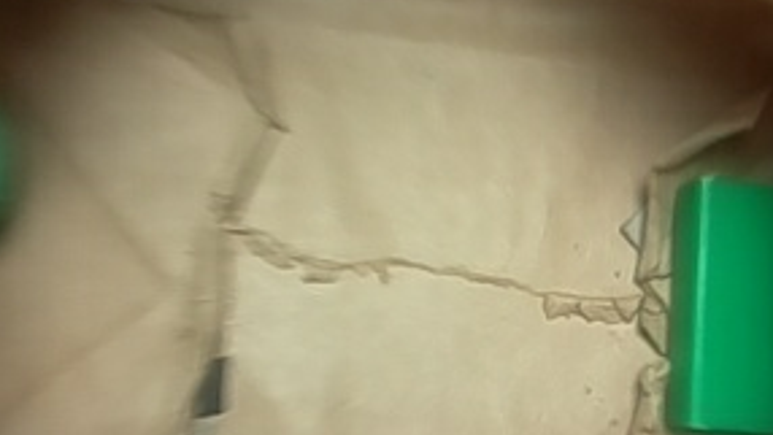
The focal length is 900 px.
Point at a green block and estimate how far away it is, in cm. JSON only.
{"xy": [736, 339], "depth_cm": 21.5}
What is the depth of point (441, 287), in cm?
22.7
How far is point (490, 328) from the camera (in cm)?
22.6
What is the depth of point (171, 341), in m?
0.216
